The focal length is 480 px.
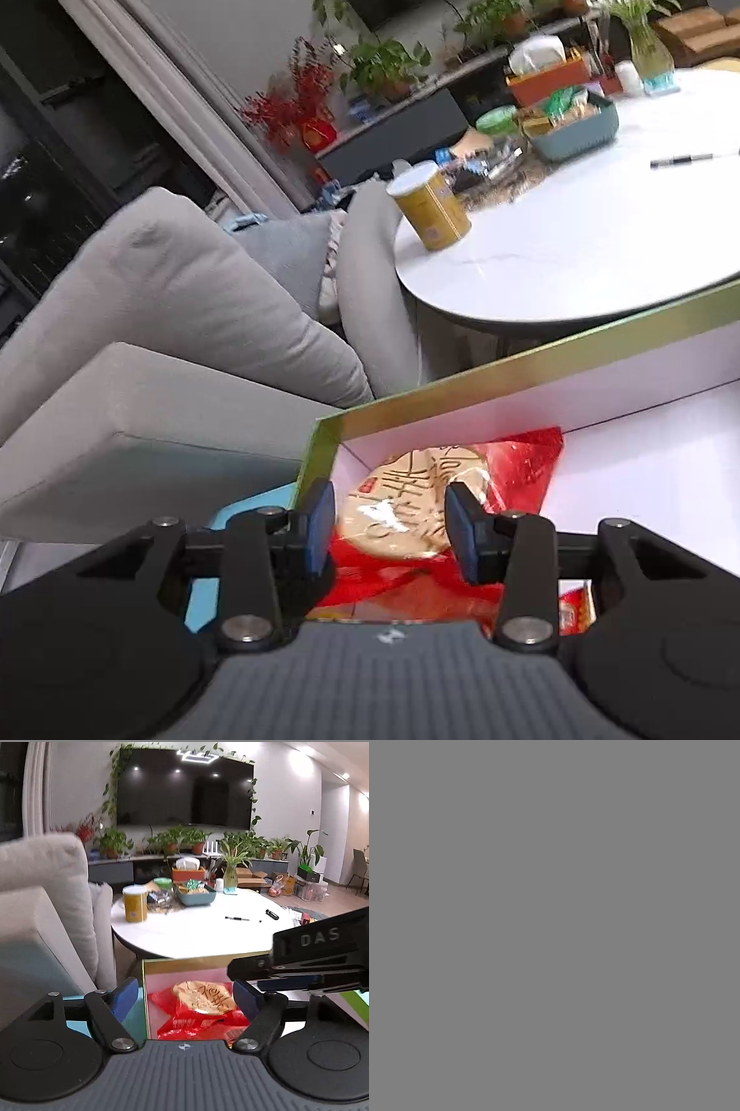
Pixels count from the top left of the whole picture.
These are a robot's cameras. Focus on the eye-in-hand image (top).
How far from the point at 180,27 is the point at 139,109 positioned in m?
0.491

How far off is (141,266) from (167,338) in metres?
0.066

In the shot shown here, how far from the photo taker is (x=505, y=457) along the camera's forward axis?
226 millimetres

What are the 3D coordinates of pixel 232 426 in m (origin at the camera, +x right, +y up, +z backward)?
(-0.115, -0.047, -0.387)

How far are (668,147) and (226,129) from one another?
1.869 meters

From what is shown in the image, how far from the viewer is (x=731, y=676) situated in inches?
1.39

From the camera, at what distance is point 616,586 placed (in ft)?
0.211

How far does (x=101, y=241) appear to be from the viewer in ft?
1.197

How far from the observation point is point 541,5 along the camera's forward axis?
1.504 metres

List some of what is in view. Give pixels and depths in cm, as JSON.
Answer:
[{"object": "box", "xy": [704, 463], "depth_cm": 19.1}, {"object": "packet", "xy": [421, 509], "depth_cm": 21.6}]

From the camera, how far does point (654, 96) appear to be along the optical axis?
66.3 centimetres

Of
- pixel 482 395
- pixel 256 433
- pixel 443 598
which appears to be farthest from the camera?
pixel 256 433

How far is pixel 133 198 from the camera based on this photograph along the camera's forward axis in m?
1.650

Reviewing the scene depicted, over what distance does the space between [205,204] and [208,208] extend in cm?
6.7

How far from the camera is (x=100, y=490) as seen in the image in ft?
1.275

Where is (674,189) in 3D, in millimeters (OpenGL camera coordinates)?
(375, 227, -478)

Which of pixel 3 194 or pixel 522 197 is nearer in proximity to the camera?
pixel 522 197

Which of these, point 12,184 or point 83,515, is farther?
point 12,184
